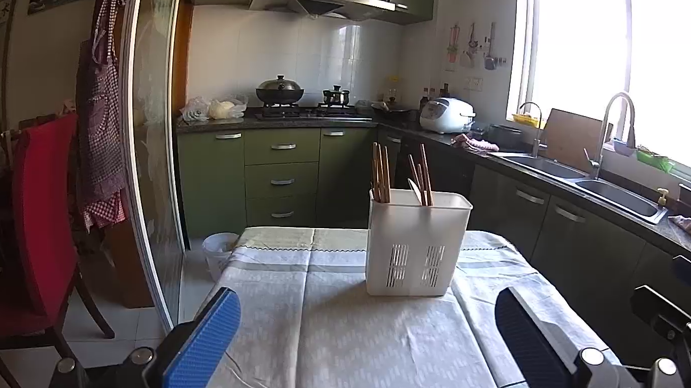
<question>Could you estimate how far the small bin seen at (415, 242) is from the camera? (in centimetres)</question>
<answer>43.1</answer>
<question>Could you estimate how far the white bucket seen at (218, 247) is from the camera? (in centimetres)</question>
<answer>156.7</answer>
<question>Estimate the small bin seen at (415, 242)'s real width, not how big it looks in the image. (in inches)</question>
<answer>5.3</answer>
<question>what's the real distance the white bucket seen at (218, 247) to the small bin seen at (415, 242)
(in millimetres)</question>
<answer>1449</answer>
